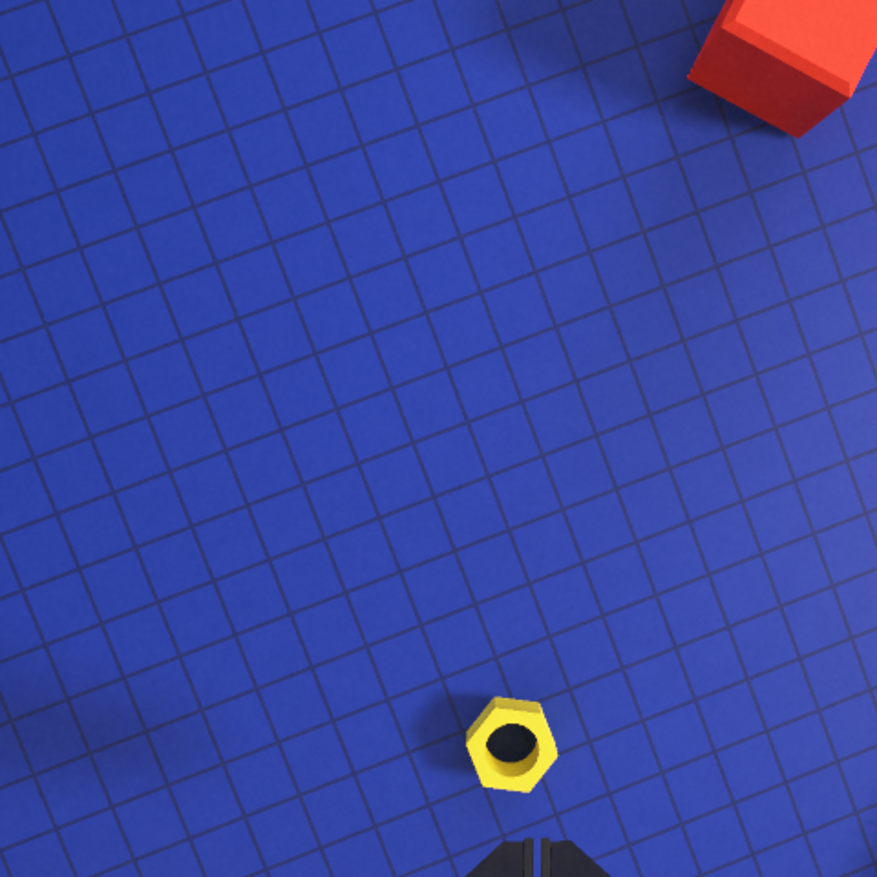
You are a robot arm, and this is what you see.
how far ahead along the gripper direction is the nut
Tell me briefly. Approx. 3.6 cm.
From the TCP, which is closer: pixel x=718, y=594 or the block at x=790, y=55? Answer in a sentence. Pixel x=718, y=594, it's closer.
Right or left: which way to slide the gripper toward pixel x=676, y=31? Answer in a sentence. It's right for pixel x=676, y=31.
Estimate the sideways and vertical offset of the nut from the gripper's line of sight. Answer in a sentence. Move 0.4 cm to the left and 0.2 cm up.
